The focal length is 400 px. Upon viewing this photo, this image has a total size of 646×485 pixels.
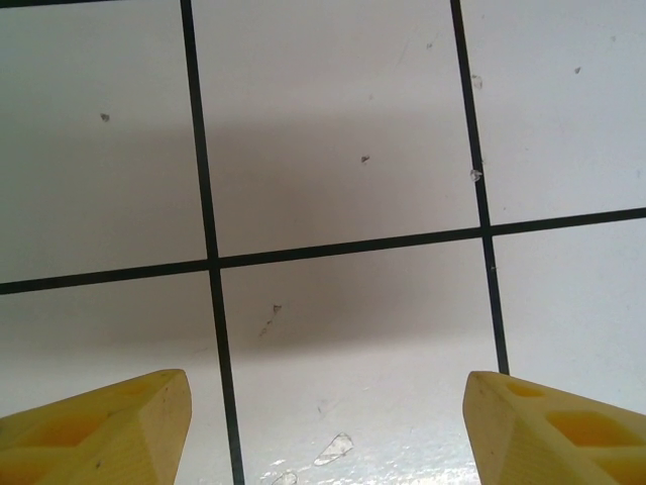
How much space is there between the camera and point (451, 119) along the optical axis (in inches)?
5.78

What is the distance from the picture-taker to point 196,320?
139mm

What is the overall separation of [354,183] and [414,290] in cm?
4.4

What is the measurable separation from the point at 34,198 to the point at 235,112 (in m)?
0.076

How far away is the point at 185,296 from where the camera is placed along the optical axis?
0.457ft

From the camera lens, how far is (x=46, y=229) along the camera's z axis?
0.451ft

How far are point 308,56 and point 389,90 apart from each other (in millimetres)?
32

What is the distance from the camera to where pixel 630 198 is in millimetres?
149

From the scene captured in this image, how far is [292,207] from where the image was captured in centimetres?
14.3

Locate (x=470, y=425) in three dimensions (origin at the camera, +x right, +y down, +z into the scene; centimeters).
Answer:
(3.5, 4.2, 9.2)

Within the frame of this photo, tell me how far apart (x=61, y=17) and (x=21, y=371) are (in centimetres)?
12.4

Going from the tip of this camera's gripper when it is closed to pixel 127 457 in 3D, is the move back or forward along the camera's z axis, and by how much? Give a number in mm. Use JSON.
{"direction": "back", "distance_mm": 27}

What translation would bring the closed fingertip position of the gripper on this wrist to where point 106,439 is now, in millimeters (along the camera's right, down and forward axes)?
(-35, -4, -32)

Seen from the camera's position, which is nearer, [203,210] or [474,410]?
[474,410]

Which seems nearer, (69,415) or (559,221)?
(69,415)

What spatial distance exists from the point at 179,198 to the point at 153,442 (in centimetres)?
8.6

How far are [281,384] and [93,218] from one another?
0.088m

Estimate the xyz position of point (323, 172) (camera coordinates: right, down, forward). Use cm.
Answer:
(0.1, -2.6, 14.4)

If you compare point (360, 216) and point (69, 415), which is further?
point (360, 216)

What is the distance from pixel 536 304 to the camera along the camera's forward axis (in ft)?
0.478

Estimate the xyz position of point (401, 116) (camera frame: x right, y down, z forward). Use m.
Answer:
(0.029, -0.047, 0.146)

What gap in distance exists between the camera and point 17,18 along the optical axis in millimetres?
140

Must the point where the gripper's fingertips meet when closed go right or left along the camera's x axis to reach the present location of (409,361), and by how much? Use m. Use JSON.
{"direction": "right", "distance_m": 0.030}

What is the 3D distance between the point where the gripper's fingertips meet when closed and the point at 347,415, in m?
0.055

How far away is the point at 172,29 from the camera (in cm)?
14.2
